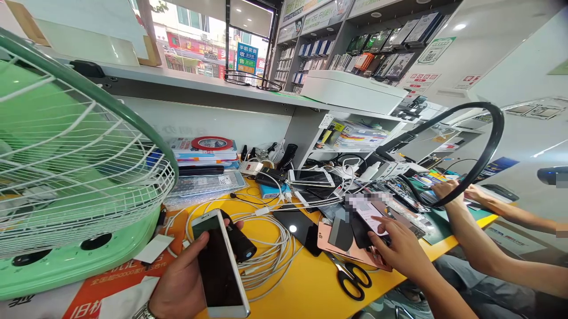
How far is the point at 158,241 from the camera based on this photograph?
273mm

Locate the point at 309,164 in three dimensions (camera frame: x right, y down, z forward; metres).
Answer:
(0.127, 0.028, 0.658)

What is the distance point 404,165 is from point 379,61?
1549mm

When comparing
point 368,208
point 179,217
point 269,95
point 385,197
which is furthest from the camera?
point 385,197

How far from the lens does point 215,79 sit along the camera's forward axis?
12.84 inches

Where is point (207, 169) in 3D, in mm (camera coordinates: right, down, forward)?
(-246, 43, 470)

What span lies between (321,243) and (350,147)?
38.8 centimetres

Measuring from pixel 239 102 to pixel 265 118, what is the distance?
0.11 meters

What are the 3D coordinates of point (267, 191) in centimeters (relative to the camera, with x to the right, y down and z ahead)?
(-4.2, 12.7, 42.0)

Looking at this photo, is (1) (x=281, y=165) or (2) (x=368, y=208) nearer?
(2) (x=368, y=208)

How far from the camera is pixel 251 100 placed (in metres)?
0.44

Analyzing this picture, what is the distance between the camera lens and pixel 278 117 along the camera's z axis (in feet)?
1.73

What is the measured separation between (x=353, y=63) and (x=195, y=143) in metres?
2.19

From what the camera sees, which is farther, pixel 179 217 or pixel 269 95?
pixel 179 217

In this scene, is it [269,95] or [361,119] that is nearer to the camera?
[269,95]

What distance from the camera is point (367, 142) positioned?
20.42 inches

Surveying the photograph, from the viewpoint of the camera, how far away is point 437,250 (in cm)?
41.2

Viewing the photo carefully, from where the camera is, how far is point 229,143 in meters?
0.47

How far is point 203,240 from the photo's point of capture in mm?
197

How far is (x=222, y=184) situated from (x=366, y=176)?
0.58m

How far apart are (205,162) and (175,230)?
0.24 meters

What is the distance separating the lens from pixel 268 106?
477 mm

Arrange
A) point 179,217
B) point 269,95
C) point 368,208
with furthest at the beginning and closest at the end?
point 368,208 > point 179,217 > point 269,95
